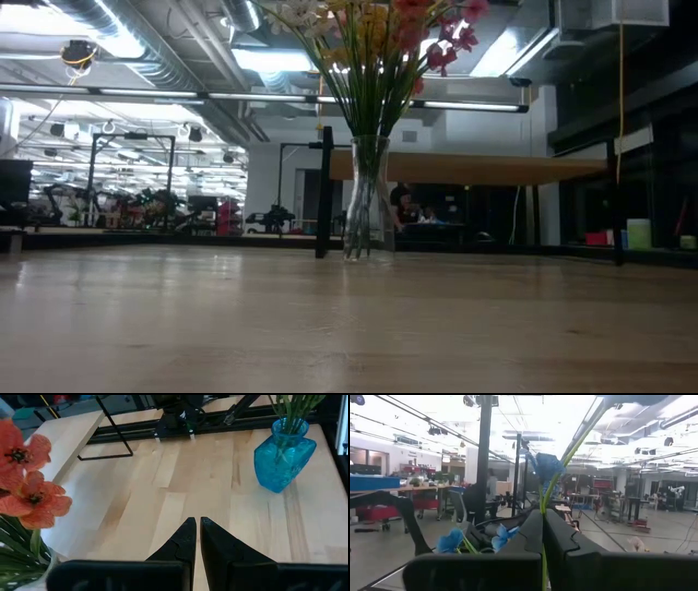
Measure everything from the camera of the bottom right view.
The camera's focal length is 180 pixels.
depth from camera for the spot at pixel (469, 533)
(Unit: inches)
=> 14.1 in.
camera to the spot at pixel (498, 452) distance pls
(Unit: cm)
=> 515.1 cm.
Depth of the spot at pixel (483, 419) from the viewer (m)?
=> 0.714 m.
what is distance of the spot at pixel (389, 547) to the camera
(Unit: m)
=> 2.912 m.
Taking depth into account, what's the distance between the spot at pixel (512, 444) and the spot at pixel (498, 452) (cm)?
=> 48.9 cm.
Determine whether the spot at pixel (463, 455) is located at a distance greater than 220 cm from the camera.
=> Yes.
